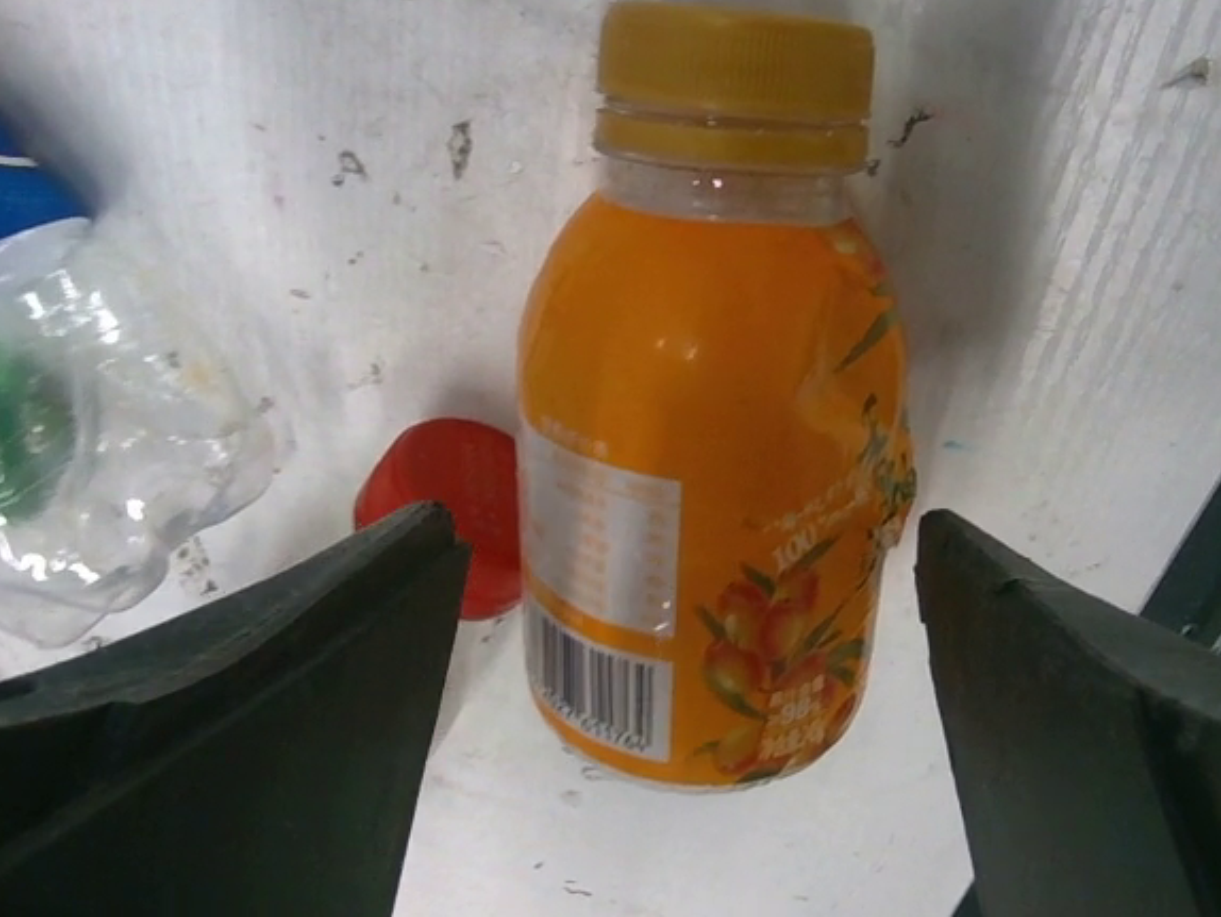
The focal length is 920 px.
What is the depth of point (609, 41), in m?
0.126
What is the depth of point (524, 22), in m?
0.156
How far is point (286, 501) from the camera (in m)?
0.225
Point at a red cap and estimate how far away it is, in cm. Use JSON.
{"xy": [445, 464], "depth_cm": 18.1}
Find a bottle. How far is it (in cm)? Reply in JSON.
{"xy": [715, 447], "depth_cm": 12.4}
